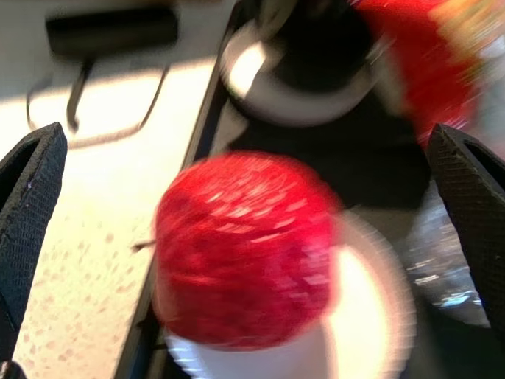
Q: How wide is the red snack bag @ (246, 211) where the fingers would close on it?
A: 68 millimeters
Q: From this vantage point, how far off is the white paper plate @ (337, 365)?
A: 210 millimeters
